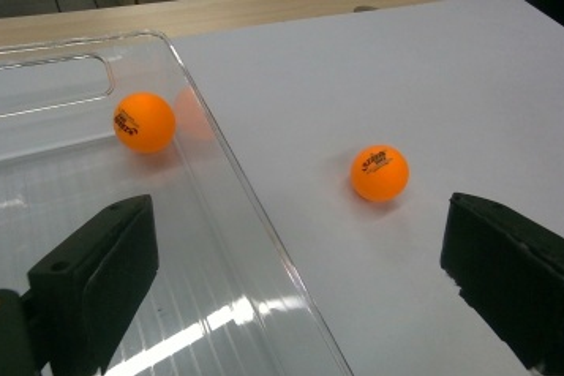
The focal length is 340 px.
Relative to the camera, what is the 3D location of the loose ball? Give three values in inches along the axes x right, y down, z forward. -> (3.0, -0.4, 9.0)
